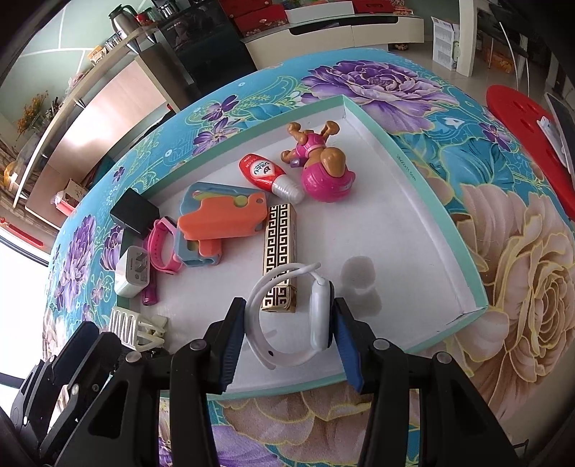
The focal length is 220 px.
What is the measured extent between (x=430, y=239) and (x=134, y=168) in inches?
17.50

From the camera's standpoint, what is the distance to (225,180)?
224 mm

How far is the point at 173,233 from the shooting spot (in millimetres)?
189

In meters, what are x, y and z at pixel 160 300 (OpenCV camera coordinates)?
(-0.126, 0.054, 0.190)

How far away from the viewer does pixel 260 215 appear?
0.163 meters

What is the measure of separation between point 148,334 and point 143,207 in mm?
145

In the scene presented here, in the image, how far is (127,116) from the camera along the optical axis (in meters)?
0.969

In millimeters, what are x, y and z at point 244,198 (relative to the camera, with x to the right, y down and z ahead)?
(-33, -38, 169)

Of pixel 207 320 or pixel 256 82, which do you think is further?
pixel 256 82

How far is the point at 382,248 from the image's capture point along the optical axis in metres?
0.146

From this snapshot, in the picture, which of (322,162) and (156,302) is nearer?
(322,162)

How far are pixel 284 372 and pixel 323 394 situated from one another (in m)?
0.031

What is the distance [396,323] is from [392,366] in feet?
0.237

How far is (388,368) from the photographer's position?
62 mm

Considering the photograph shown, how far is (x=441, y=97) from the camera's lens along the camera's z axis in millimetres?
180

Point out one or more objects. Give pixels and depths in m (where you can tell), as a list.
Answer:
- red tube (267, 176): 0.178 m
- white smartwatch (319, 316): 0.112 m
- patterned box (280, 247): 0.154 m
- red stool (531, 136)
- orange-and-blue toy (219, 219): 0.159 m
- pink toy dog (323, 165): 0.143 m

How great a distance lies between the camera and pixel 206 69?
2.739 ft

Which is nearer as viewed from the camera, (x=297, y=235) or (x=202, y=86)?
(x=297, y=235)
